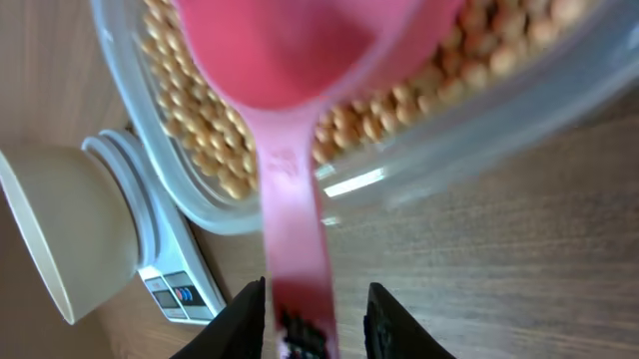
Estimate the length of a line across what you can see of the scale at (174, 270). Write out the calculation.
Real size ≈ 21.2 cm
Edge pixels: (105, 130), (199, 324)
Size in pixels = sqrt((199 - 105)^2 + (324 - 130)^2) = 216 px
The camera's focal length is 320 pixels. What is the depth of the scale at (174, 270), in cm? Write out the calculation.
Distance = focal length * real size / size in pixels = 320 * 21.2 / 216 = 31.4 cm
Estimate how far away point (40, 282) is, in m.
0.844
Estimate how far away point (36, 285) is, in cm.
84.0
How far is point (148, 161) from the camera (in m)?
0.289
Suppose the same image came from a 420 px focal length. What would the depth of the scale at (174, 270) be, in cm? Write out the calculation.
Distance = focal length * real size / size in pixels = 420 * 21.2 / 216 = 41.2 cm
